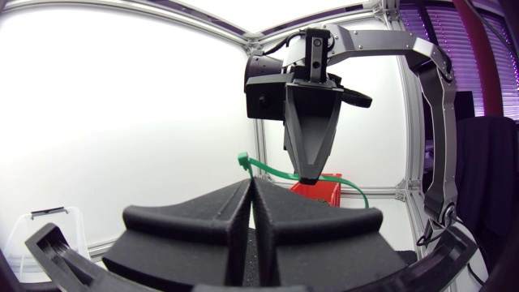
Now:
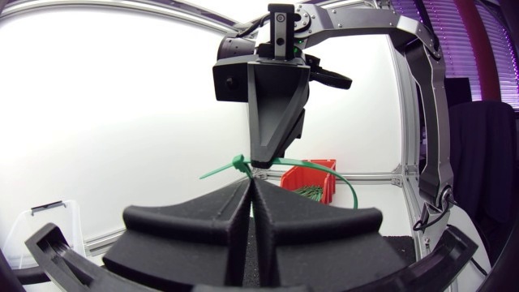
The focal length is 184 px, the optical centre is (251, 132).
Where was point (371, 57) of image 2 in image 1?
[379, 72]
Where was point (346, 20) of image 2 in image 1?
[366, 42]
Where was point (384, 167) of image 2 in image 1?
[388, 182]
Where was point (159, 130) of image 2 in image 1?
[165, 138]
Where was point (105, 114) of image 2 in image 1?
[111, 119]
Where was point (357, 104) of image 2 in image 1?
[364, 118]
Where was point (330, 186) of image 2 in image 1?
[335, 200]
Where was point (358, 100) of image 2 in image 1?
[364, 113]
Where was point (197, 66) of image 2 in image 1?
[206, 74]
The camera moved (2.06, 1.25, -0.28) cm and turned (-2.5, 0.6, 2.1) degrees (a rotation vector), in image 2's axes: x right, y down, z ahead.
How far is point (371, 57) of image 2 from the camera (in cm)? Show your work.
In image 1: (379, 72)
Lens distortion: too large to triangulate
Depth ≈ 58.7 cm
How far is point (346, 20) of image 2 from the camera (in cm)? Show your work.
In image 1: (366, 42)
Lens distortion: too large to triangulate
Depth ≈ 20.2 cm
